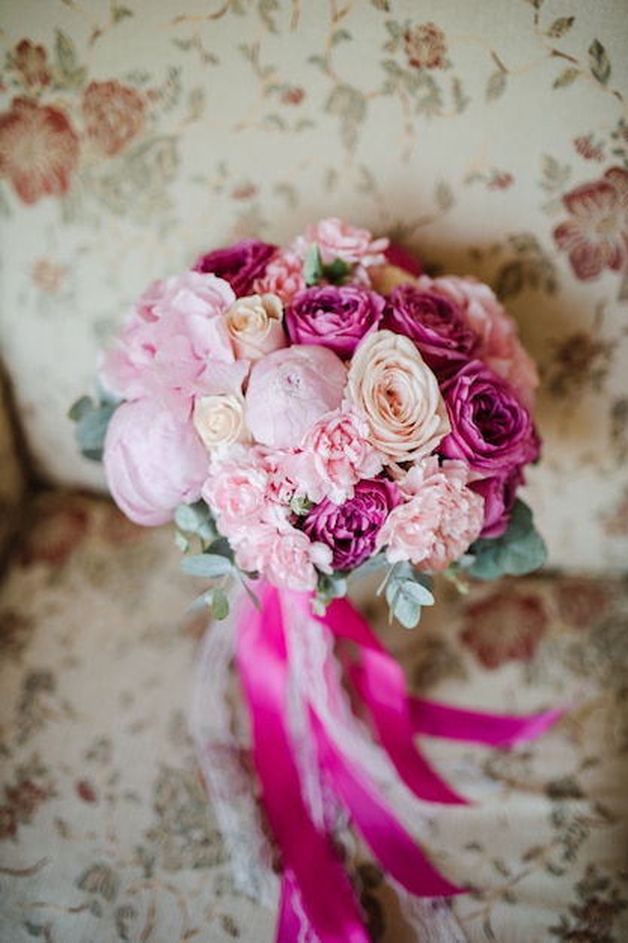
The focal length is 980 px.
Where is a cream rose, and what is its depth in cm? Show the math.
Pixel: (396, 396)
Edges: (371, 335), (422, 457)
Size in pixels = sqrt((422 - 371)^2 + (457 - 335)^2) = 132 px
Actual size: about 7.5 cm
Depth = focal length * actual size / size in pixels = 980 * 7.5 / 132 = 55.7 cm
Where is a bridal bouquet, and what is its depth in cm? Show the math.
Pixel: (318, 502)
Edges: (306, 231), (354, 936)
Size in pixels = sqrt((354 - 306)^2 + (936 - 231)^2) = 707 px
Actual size: about 43.4 cm
Depth = focal length * actual size / size in pixels = 980 * 43.4 / 707 = 60.2 cm
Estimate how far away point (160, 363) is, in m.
0.584
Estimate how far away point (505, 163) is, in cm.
66.3
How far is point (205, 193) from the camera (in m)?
0.704
